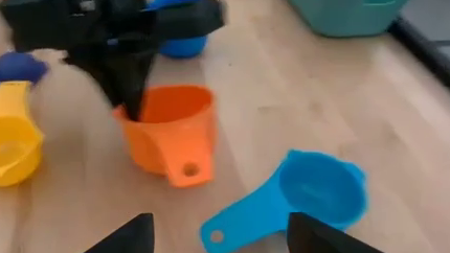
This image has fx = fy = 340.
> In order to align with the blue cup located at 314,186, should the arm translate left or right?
From what I can see, right.
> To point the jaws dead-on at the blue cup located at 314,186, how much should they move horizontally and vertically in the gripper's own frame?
The in-plane displacement from the gripper axis to the blue cup located at 314,186 amounts to 10.1 cm right and 6.3 cm down.
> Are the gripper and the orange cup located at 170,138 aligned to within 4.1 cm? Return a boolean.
True
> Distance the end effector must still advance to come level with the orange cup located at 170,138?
15.1 cm forward.
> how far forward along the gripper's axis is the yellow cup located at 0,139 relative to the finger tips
Around 19.7 cm to go.
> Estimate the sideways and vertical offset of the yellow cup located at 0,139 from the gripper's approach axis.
The gripper should go 17.9 cm left and 2.6 cm down.
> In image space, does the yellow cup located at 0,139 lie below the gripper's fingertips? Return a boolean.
False.
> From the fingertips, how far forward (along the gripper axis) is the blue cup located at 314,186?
The blue cup located at 314,186: 17.6 cm.
